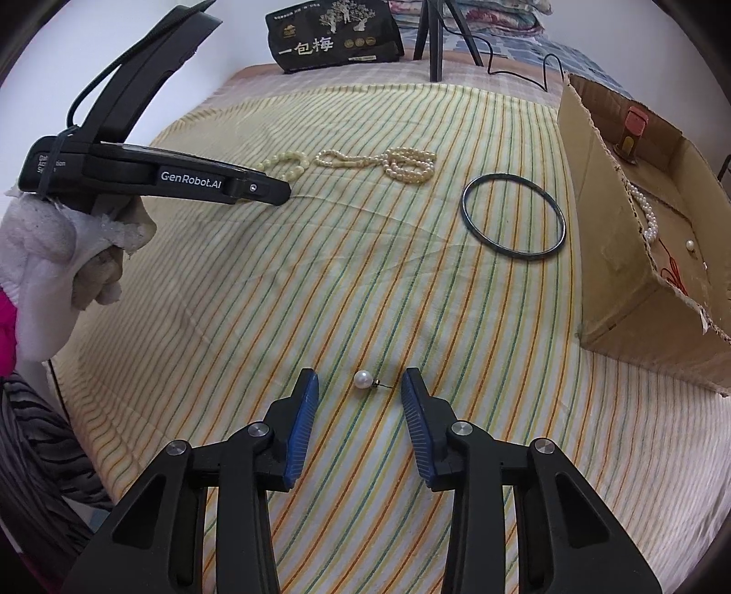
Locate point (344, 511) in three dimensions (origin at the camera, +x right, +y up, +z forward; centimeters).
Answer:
(-0.6, -8.7, 9.4)

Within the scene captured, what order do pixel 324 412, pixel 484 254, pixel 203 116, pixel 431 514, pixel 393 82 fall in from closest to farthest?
1. pixel 431 514
2. pixel 324 412
3. pixel 484 254
4. pixel 393 82
5. pixel 203 116

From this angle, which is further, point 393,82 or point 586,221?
point 393,82

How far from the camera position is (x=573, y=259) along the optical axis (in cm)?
12.4

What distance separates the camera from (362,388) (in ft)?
0.39

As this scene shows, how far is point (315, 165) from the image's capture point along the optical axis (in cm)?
19.9

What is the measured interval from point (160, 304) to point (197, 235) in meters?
0.06

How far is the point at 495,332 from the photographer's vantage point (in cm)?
11.8

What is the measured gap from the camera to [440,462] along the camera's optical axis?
0.07m

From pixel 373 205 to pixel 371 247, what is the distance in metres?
0.03

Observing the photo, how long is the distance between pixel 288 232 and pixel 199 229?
0.09 meters

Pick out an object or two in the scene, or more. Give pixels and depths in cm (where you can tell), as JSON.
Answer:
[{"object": "single pearl earring", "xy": [362, 379], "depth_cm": 11.8}, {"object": "pearl strand", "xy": [644, 205]}, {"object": "open cardboard box", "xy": [607, 255]}]

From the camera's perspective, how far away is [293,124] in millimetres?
249

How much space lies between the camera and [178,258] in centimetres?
18.5

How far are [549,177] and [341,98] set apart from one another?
0.24 meters

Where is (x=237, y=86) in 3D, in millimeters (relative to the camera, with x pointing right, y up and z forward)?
(-256, 458, 419)

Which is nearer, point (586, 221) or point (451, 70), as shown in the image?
point (586, 221)

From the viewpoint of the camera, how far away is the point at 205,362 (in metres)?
0.14
